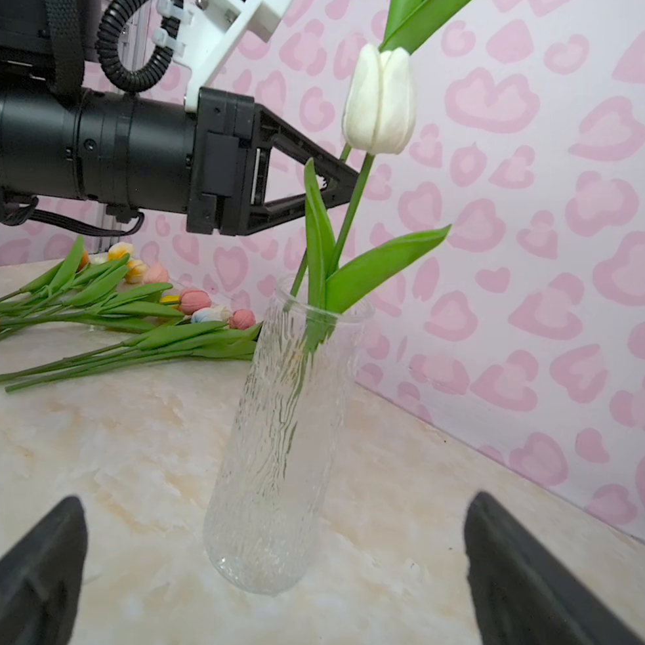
To touch the white tulip at (379,111), the robot must shift its gripper 5.2 centimeters right, 5.6 centimeters up and 15.2 centimeters forward.
Ignoring sideways offset, the vase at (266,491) is ahead of the fingertips along the gripper's axis by 13.5 centimeters.
The left/right gap between the gripper fingers and the vase measures 0.2 centimeters left.
